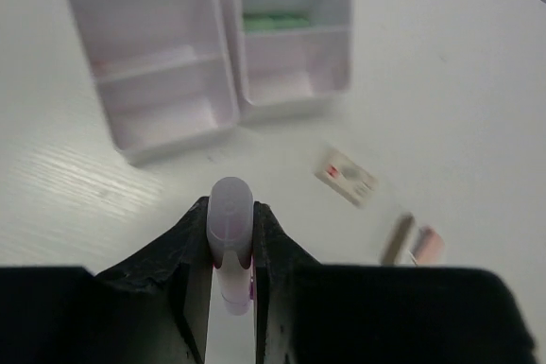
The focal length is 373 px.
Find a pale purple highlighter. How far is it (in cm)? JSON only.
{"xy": [232, 232], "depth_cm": 10.9}
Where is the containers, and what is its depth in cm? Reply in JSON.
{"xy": [158, 118], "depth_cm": 33.8}
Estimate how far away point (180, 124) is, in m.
0.343
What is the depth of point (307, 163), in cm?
36.9
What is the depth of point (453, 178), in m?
0.409
